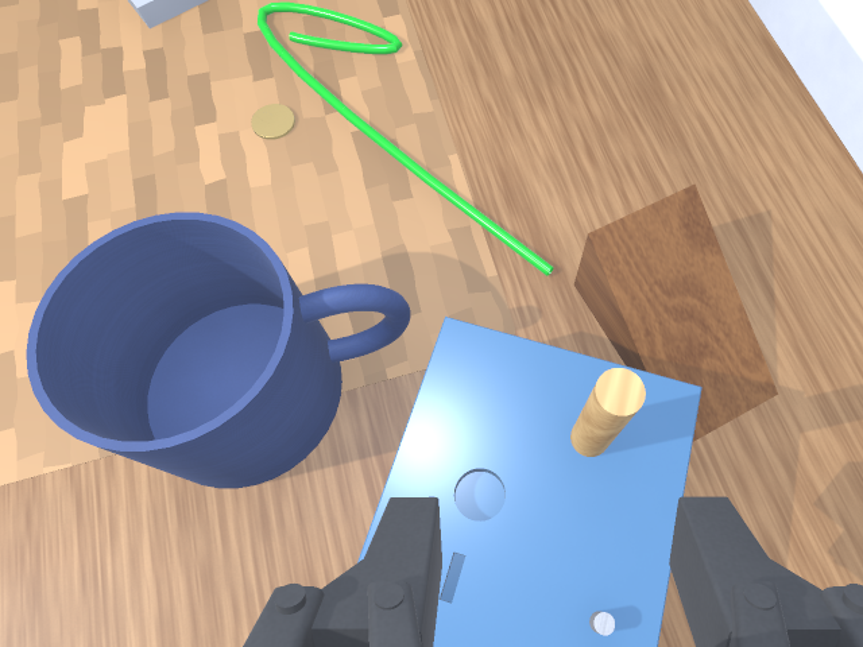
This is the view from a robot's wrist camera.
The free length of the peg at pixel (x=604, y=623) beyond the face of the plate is 0.9 centimetres.
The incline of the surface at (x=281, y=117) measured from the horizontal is 0 degrees.
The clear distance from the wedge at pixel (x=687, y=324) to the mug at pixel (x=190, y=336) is 7.8 centimetres.
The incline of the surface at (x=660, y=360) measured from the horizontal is 28 degrees.
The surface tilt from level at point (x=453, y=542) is 0 degrees.
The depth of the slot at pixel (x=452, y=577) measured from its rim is 0.5 centimetres.
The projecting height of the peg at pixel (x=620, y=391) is 5.4 centimetres.
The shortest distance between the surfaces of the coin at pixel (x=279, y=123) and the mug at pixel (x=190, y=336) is 9.5 centimetres.
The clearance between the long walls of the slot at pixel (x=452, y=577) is 0.4 centimetres.
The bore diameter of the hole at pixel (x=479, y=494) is 1.7 centimetres.
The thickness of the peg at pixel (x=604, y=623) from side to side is 0.6 centimetres.
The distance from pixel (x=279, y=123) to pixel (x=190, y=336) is 12.5 centimetres.
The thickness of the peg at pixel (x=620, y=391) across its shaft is 1.3 centimetres.
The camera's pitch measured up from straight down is 24 degrees.
